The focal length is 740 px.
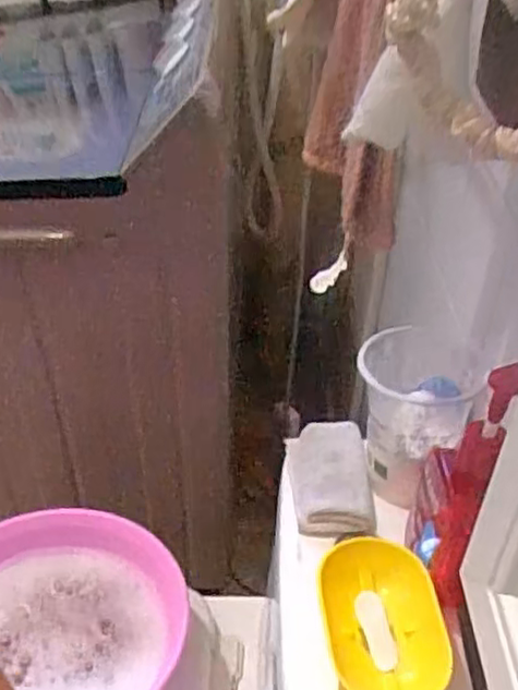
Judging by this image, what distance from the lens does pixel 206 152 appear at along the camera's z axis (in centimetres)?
106.7

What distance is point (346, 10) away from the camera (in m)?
0.452

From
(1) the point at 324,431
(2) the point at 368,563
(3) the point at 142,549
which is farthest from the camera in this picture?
(3) the point at 142,549

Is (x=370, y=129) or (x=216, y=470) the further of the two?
(x=216, y=470)

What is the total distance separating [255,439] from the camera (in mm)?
1467

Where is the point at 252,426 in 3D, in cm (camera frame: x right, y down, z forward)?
(-1.3, 16.1, 145.3)

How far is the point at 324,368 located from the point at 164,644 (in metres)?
0.636

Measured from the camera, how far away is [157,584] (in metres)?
0.889

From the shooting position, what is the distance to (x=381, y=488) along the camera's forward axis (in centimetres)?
76.2

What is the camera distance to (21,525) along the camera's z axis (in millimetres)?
956

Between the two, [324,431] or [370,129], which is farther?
[324,431]

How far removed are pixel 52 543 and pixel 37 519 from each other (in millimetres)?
37

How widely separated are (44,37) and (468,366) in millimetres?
1605

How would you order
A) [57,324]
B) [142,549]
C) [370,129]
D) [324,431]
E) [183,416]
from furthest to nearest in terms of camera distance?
[183,416], [57,324], [142,549], [324,431], [370,129]

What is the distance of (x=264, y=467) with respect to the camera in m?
1.508

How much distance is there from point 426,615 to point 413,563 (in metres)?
0.044

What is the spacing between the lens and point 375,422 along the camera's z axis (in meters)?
0.743

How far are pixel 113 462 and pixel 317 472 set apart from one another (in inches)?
32.53

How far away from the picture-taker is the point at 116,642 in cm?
84.8

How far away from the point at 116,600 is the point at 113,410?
1.937ft

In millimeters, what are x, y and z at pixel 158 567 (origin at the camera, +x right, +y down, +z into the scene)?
(-126, 279, 911)

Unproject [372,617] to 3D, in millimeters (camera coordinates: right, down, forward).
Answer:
(95, 228, 609)
